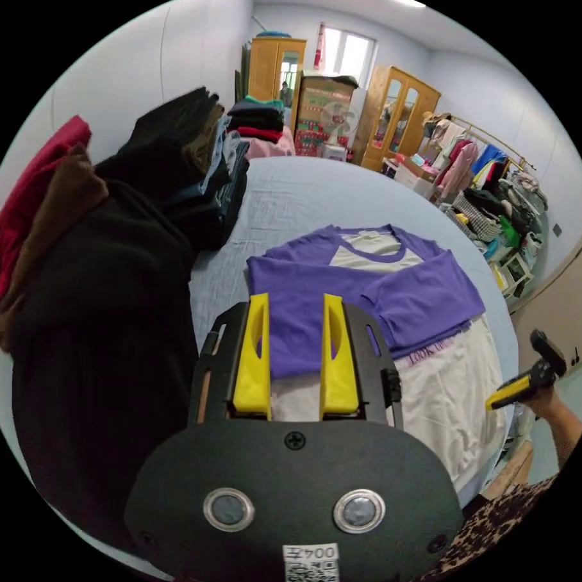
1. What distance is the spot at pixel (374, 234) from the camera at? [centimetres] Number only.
43.3
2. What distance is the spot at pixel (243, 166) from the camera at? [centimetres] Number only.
42.6
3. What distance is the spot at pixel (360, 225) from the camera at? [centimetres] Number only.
45.3
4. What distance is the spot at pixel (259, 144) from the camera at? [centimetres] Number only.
103.3
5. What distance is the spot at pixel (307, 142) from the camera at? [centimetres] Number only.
207.9
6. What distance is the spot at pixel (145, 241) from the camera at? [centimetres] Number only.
13.0
